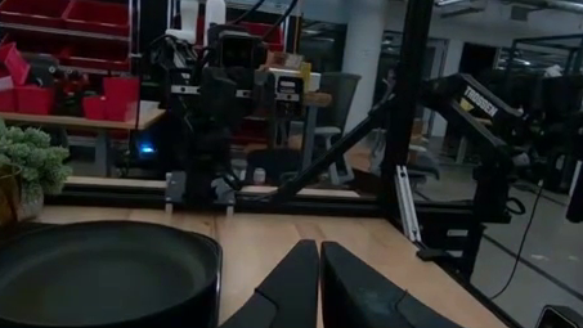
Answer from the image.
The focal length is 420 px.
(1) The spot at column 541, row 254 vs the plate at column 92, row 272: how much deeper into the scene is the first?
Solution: about 257 centimeters
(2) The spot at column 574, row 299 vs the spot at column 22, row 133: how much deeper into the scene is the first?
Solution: about 181 centimeters
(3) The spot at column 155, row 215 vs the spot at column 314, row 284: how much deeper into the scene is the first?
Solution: about 62 centimeters
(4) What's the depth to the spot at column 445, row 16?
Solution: about 496 centimeters
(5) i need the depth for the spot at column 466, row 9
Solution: about 494 centimeters
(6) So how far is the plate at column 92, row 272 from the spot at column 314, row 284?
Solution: about 48 centimeters
